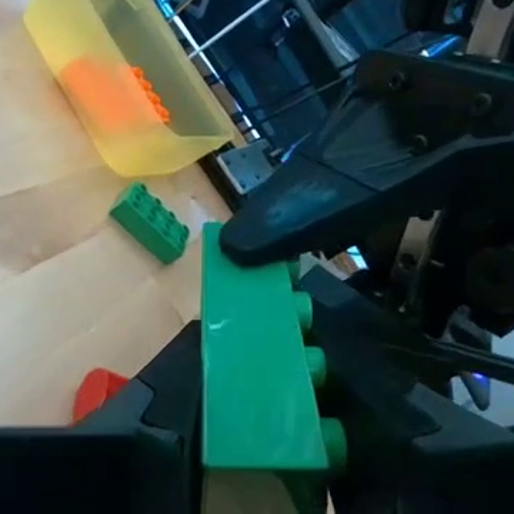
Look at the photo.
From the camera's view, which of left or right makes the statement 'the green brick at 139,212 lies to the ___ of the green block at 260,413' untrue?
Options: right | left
right
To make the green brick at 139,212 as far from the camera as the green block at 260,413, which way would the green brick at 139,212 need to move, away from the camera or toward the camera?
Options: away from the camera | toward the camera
toward the camera
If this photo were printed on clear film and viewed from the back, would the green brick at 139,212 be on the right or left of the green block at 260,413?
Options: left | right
right
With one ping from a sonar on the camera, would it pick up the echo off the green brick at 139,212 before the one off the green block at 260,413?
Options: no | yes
no
